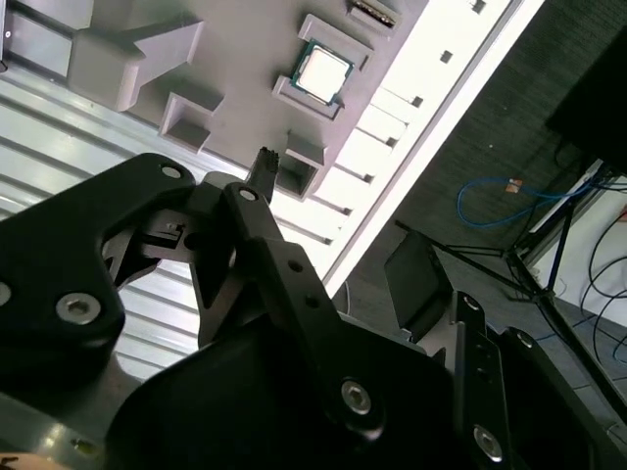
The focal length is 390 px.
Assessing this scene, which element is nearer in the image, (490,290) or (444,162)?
(444,162)

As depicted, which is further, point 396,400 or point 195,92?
point 195,92

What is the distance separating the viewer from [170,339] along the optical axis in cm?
48.4

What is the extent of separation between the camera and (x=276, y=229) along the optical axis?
0.106 metres

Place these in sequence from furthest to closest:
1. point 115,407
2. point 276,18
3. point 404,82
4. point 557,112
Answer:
point 557,112 > point 404,82 > point 276,18 > point 115,407

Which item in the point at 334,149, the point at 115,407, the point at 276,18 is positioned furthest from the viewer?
the point at 334,149

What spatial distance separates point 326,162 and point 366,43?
102 millimetres

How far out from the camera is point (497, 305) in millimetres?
1604

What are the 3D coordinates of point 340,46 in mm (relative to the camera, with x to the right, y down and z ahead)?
(21, -139, 288)

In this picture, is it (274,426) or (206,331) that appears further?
(206,331)

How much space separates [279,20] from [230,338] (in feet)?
0.915

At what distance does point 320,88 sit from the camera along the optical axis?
30.2 cm

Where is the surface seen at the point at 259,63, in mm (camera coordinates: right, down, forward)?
(-42, -133, 305)

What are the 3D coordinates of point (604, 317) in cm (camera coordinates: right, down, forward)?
(110.6, 32.5, 145.0)

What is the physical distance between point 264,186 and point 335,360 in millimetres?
79

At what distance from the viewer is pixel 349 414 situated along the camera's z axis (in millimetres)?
62

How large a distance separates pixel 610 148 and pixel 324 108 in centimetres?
100.9

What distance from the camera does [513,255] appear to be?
1282mm

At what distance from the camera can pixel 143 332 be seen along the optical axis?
18.81 inches

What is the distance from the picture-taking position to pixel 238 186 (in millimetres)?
116

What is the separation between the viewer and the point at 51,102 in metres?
0.330

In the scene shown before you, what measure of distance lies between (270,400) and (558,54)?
1.353m

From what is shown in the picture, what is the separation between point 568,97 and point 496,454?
1379mm
